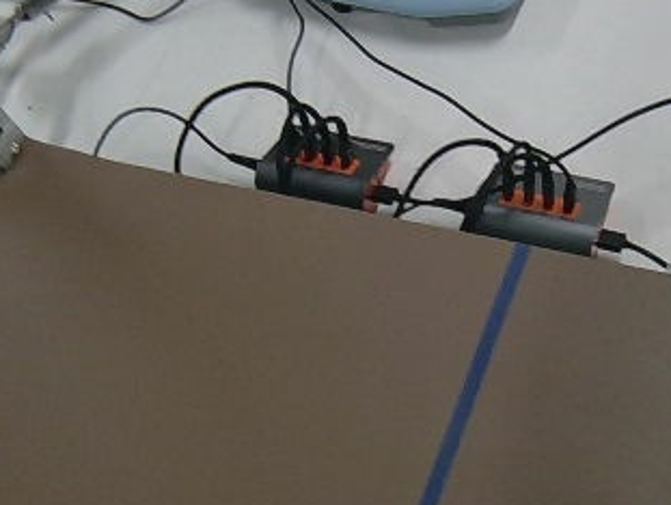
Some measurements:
Of pixel (130, 344) and pixel (367, 96), the one farther from the camera is pixel (367, 96).
Compared with pixel (298, 253), pixel (309, 139) is farther from the lens by 4.6 in.
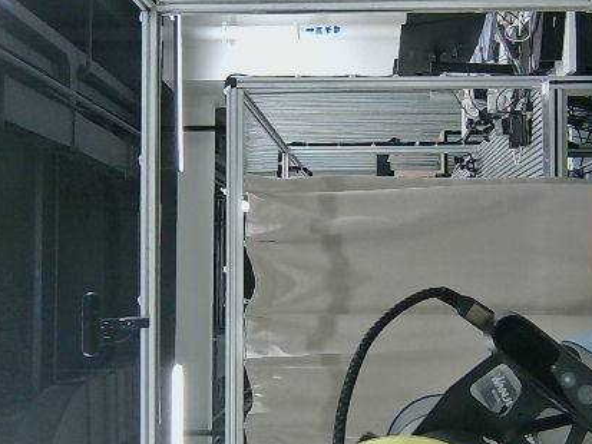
Of pixel (235, 308) and pixel (439, 426), the one farther from the camera is pixel (235, 308).
